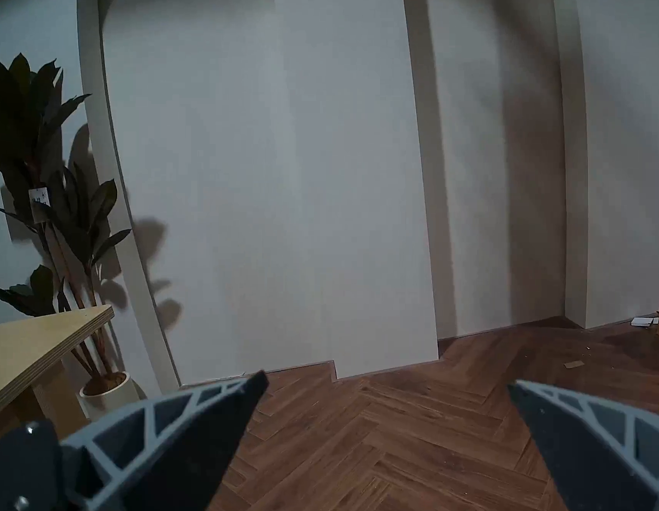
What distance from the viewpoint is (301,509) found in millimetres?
1004

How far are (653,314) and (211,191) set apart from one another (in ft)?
7.589

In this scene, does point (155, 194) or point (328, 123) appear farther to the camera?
point (155, 194)

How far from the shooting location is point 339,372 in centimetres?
169.4

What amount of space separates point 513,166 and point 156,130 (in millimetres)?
1640

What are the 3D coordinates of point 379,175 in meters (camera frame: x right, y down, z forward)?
(0.196, -0.330, 1.525)

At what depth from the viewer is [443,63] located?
1.622 meters

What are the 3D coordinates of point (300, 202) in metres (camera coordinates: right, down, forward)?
(-0.136, -0.239, 1.723)

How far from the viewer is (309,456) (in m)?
1.221

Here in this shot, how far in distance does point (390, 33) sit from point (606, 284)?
154.2cm

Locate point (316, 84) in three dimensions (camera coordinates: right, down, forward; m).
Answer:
(-0.059, -0.660, 1.457)

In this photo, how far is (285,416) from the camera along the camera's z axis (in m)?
1.473

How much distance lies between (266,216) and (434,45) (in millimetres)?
1075

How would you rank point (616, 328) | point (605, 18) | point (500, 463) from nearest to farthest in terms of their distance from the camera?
point (500, 463)
point (605, 18)
point (616, 328)

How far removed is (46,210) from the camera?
4.482 ft

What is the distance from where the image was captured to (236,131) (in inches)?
65.50

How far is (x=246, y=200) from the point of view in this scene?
172.2 cm

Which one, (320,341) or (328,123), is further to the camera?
(320,341)

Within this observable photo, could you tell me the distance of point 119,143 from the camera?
1668 millimetres

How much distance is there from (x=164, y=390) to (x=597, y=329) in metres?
2.115

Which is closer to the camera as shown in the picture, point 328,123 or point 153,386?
point 328,123

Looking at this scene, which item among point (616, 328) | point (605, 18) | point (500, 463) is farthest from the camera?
point (616, 328)

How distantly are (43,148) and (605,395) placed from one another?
7.484ft
